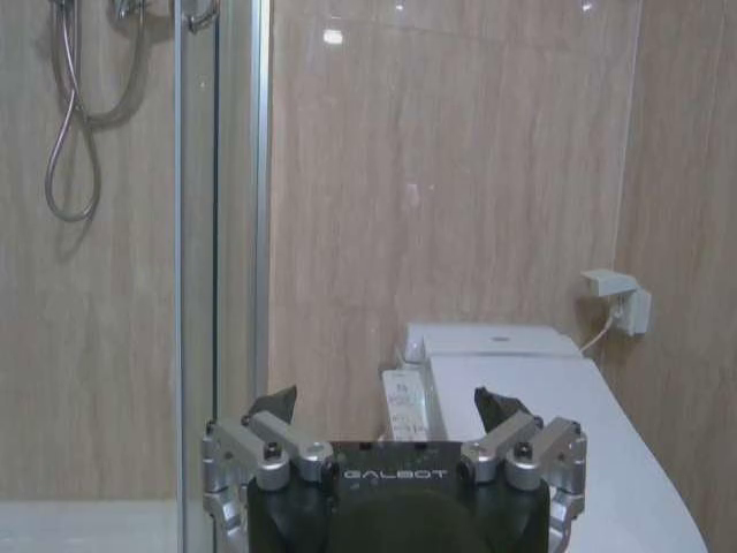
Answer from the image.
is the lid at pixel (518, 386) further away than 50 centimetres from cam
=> yes
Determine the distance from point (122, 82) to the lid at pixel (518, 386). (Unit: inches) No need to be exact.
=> 44 inches
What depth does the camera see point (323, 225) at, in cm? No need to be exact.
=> 106 centimetres
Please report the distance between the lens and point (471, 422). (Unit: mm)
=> 682 millimetres
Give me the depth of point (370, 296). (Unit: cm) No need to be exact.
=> 108 centimetres
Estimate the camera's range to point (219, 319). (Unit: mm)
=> 694 millimetres
